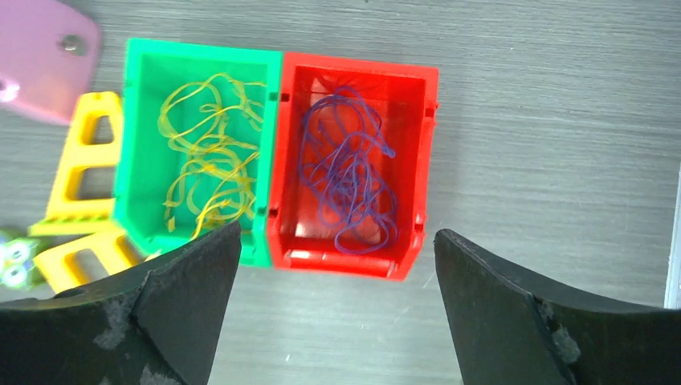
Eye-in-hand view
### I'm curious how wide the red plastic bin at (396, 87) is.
5 in

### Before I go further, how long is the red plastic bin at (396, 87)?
7 in

